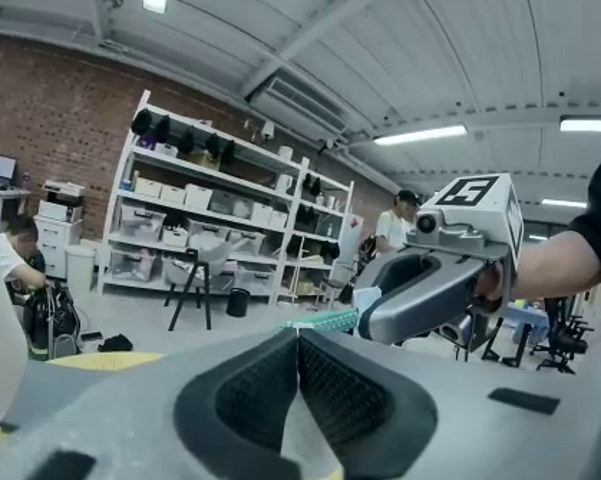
**How far is the spot at 453,115 from where the picture was taken? Roughly is fine. Answer in a sentence.**
Measured from the camera, the spot at 453,115 is 2.2 m away.

**Which has the larger depth value, the spot at 360,125 or the spot at 235,320? Answer in a sentence.**
Between the spot at 360,125 and the spot at 235,320, the more distant from the lens is the spot at 360,125.

**Verify: the spot at 198,115 has smaller depth from the camera than the spot at 119,317.**
No

**i need the depth for the spot at 138,348
Roughly is fine. Answer in a sentence.**
Relative to the camera, the spot at 138,348 sits at a depth of 1.3 m.

